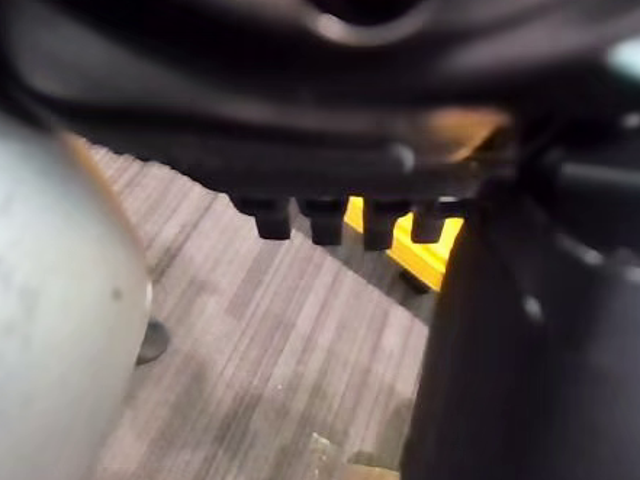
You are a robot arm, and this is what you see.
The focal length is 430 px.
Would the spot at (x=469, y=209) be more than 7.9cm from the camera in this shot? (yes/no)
No

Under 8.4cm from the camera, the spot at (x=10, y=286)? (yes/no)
Yes

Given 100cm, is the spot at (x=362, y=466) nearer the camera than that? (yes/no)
Yes

